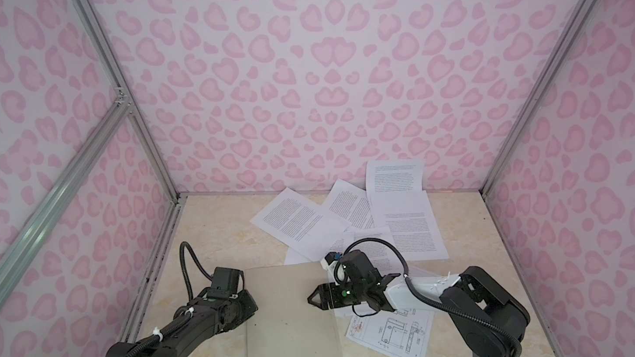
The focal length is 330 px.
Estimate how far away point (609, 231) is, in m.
0.76
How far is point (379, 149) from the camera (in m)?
1.13
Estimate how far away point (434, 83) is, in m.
0.95
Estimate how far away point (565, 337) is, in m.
0.89
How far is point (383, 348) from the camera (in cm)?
86.6
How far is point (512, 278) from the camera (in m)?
1.00
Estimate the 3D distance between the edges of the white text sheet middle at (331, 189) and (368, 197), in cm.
14.0
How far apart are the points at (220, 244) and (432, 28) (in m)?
0.88
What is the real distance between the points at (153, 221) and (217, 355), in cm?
55.3
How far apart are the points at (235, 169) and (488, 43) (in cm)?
85.5
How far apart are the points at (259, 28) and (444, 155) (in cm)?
72.1
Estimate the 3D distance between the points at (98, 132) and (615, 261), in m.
1.29
